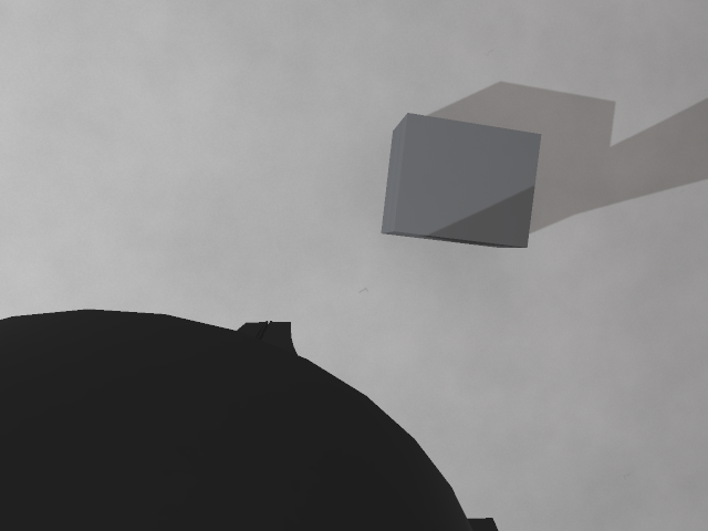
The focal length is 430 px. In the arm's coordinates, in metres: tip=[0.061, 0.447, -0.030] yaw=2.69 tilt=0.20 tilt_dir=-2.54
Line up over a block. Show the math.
Block: pixel (460, 183)
Where the gripper would land: (277, 313)
Gap right in the picture: about 0.078 m
Gap up in the picture: about 0.057 m
Picture right, in the arm's axes = (cos(yaw), sin(yaw)) = (cos(2.69), sin(2.69)) = (-0.900, 0.436)
Picture up, in the arm's axes = (-sin(yaw), cos(yaw)) = (-0.436, -0.900)
Move = gap right * picture right + gap up * picture up = 0.078 * (-0.900, 0.436) + 0.057 * (-0.436, -0.900) = (-0.095, -0.017) m
Target = tip + move = (0.061, 0.447) + (-0.095, -0.017) = (-0.034, 0.430) m
Distance to move = sqrt((-0.095)^2 + (-0.017)^2) = 0.097 m
Already lined up (within 0.02 m)? 0.097 >= 0.02, so no
